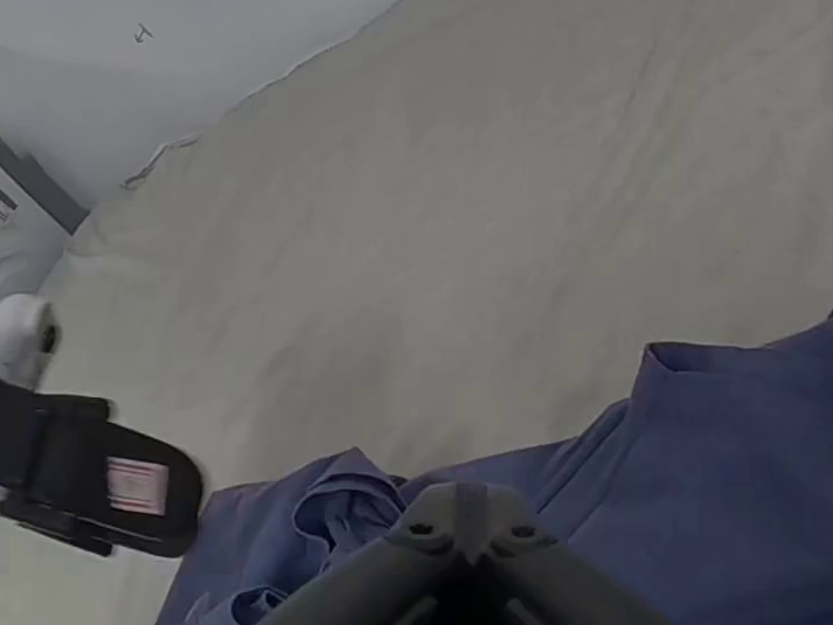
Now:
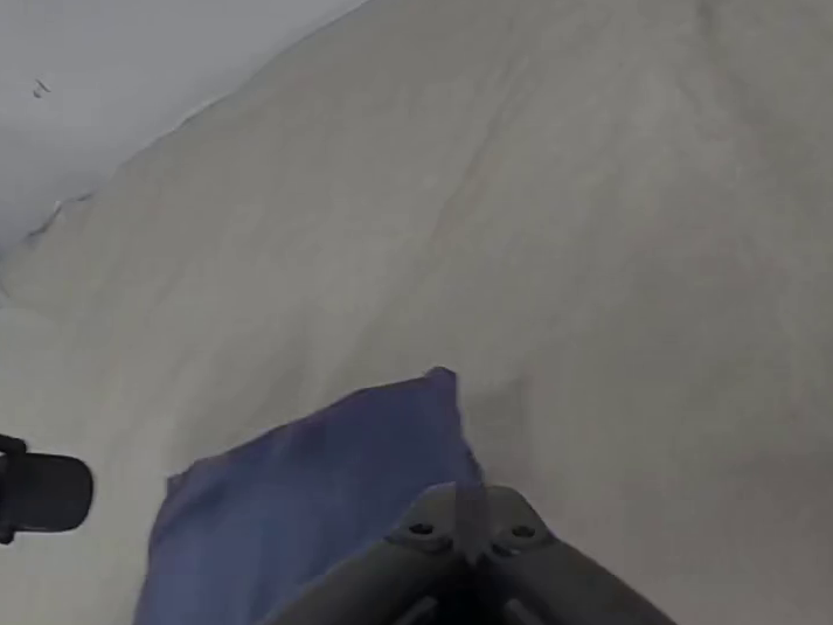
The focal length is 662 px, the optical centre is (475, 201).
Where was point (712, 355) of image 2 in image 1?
out of view
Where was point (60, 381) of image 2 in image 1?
[164, 334]
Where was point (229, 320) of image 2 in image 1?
[370, 274]
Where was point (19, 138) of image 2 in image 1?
[119, 83]
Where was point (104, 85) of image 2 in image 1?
[211, 30]
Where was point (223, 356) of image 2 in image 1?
[365, 313]
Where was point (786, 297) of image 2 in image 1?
out of view
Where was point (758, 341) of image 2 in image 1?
out of view
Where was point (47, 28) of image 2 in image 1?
out of view
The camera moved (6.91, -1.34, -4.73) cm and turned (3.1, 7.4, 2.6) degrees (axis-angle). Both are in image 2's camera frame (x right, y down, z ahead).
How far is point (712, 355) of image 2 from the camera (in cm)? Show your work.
Same point in image 1: out of view, so can't triangulate
Estimated depth ≈ 29.2 cm
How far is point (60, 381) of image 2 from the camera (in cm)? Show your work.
Same point in image 1: (164, 334)
Lens distortion: too large to triangulate
Estimated depth ≈ 67.2 cm
